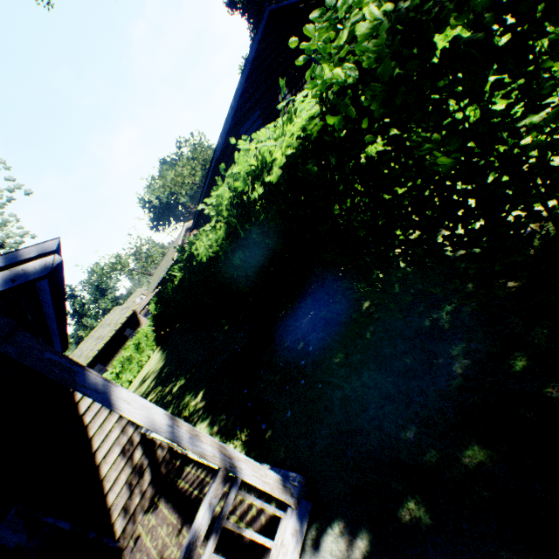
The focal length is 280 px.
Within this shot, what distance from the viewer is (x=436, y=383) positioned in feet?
9.70

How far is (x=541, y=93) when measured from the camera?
1.50 metres

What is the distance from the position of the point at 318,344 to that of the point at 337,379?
1080 mm

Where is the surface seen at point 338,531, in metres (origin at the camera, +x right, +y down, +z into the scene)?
(0.58, 2.50, 2.77)

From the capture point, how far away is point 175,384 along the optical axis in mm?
11883

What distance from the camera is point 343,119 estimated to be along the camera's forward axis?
6.77ft

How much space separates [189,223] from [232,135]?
32.8 meters

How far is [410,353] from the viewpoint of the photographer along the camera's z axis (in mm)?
3445

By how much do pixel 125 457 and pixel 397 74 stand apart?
814 cm

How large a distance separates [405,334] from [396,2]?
10.6ft

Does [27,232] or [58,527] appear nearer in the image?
[58,527]

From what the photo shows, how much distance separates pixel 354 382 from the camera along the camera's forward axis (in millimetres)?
3900

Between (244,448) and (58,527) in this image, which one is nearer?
(244,448)

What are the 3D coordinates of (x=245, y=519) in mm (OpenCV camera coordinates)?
(-443, 3158, 3682)

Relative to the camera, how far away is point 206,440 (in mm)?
2816

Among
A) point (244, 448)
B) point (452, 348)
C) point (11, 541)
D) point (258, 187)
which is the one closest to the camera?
point (258, 187)

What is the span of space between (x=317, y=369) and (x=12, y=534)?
15844 millimetres

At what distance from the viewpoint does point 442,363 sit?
10.0 feet

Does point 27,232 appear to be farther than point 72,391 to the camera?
Yes

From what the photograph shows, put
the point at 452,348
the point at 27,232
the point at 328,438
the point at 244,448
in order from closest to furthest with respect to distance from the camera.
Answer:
the point at 452,348, the point at 328,438, the point at 244,448, the point at 27,232

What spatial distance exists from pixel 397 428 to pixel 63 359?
10.8 ft

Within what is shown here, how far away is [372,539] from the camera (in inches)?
98.3

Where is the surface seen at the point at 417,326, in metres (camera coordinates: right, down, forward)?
(1.80, 0.61, 3.66)
